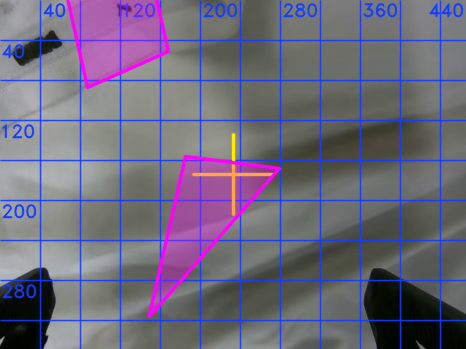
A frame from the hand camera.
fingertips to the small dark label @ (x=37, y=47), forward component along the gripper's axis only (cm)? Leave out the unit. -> 3.4
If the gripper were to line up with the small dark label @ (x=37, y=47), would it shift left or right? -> left
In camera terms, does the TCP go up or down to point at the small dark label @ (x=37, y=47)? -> up
